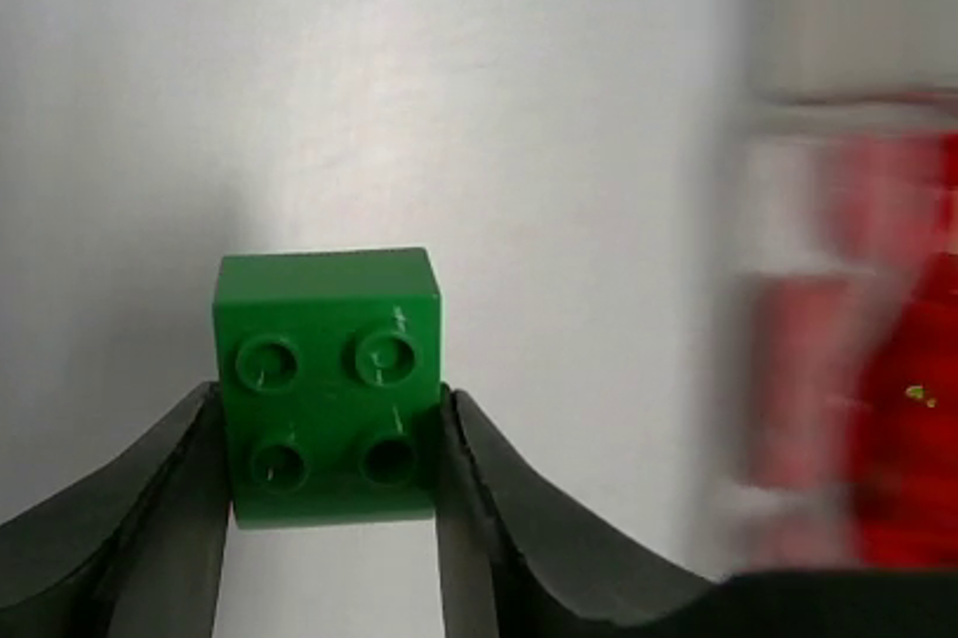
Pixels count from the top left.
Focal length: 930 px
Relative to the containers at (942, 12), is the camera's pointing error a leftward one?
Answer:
yes
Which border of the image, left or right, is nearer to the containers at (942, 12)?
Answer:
right
